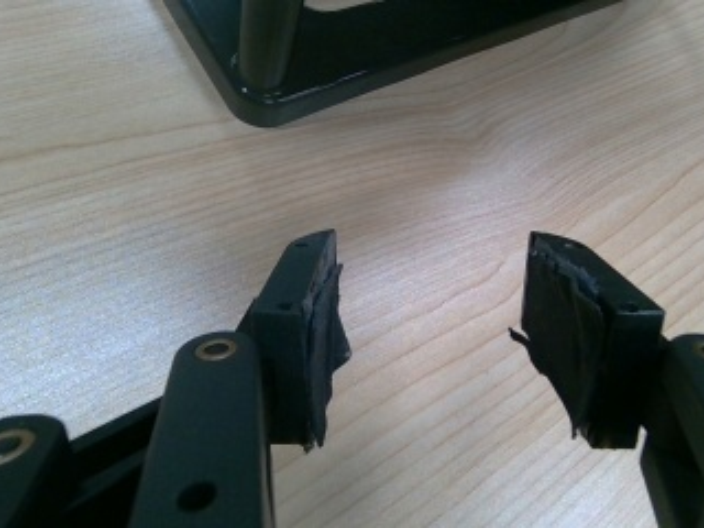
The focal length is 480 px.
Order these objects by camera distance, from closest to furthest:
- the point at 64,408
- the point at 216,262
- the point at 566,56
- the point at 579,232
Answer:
the point at 64,408 → the point at 216,262 → the point at 579,232 → the point at 566,56

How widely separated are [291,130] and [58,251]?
0.262 feet

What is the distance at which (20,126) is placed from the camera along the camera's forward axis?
0.477 feet

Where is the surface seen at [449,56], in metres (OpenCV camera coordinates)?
(0.041, -0.086, 0.194)

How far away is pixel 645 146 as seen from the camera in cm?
21.4

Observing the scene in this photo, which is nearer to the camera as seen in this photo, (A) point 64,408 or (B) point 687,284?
(A) point 64,408

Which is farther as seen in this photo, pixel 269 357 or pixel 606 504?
pixel 606 504

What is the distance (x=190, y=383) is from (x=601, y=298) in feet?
0.205

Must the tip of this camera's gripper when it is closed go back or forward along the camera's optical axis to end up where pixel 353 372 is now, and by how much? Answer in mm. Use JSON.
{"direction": "forward", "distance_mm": 35}

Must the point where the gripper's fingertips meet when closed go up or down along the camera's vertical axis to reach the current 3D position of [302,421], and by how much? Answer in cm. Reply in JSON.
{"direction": "down", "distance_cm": 2.4}

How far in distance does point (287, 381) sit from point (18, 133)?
12.3cm

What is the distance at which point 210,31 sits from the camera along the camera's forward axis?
15.9cm

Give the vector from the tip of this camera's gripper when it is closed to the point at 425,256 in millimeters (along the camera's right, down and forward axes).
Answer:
(8, -5, 55)

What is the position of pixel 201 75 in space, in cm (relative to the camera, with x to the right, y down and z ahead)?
(-5.1, -6.4, 16.6)

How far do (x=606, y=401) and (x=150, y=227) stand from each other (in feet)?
0.417

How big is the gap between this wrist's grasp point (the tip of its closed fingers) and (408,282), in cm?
5.0

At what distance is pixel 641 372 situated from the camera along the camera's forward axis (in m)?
0.071

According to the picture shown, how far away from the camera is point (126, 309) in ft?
0.447

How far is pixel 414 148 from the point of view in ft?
0.587

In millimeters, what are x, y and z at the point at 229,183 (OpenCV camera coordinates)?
(-39, -26, 156)

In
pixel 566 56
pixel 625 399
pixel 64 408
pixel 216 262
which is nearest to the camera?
pixel 625 399

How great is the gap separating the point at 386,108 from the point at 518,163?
0.191ft

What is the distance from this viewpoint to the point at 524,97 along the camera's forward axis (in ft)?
0.666

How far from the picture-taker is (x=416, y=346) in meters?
0.154

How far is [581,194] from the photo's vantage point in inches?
7.62

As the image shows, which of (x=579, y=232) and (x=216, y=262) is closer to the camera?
(x=216, y=262)

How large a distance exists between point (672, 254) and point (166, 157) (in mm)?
203
